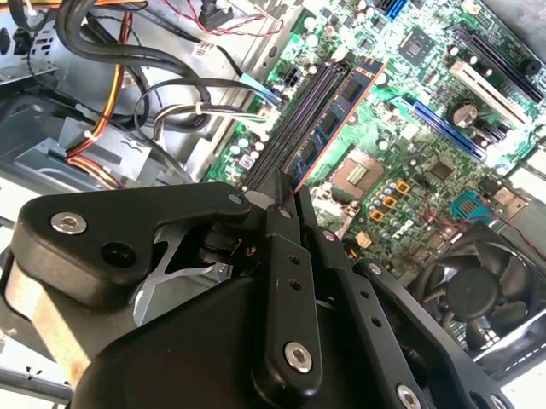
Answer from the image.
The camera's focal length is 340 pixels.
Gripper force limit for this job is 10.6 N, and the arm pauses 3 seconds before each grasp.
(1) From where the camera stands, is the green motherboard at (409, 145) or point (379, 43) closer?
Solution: Point (379, 43), by the look of it.
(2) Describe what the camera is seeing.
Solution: A black robotic gripper reaches over the inside of an open computer, with a green circuit board, bundled cables and a black fan in view.
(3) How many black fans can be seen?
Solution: There is one black fan.
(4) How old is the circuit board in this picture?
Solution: Can't tell from the photo.
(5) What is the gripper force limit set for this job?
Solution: 10.6 N
